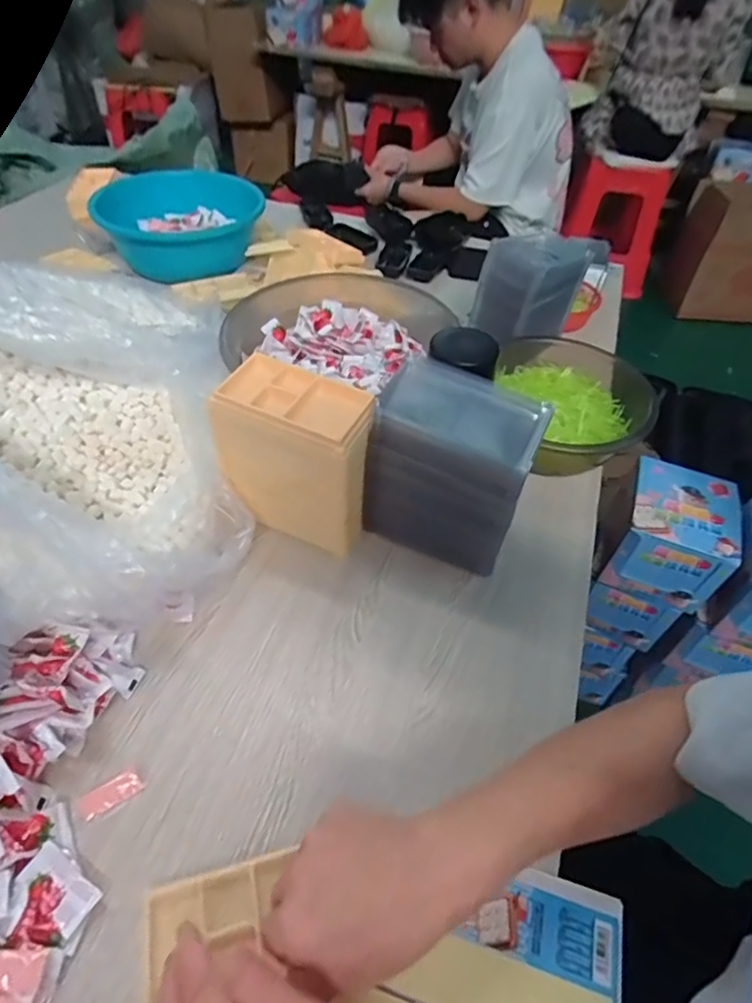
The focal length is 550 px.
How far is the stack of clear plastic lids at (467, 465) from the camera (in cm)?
53.7
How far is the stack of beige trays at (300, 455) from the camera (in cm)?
54.0
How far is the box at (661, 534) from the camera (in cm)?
83.6
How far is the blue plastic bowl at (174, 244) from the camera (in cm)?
96.0
